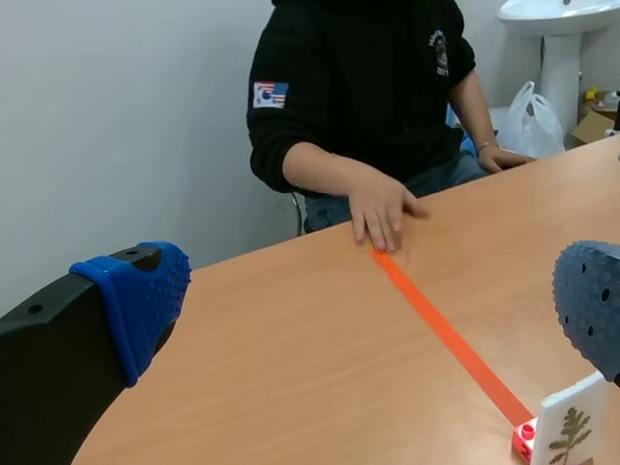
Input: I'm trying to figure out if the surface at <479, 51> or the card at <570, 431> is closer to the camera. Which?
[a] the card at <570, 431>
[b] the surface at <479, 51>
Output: [a]
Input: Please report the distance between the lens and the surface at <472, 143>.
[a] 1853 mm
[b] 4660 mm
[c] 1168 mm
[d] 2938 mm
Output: [c]
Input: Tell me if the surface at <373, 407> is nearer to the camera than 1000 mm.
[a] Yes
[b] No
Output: [a]
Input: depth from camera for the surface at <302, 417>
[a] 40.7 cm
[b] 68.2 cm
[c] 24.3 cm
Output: [a]
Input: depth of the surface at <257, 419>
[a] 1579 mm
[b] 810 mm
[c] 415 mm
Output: [c]
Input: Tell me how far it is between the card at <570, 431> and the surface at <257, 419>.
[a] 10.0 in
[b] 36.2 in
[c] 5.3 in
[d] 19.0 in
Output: [a]
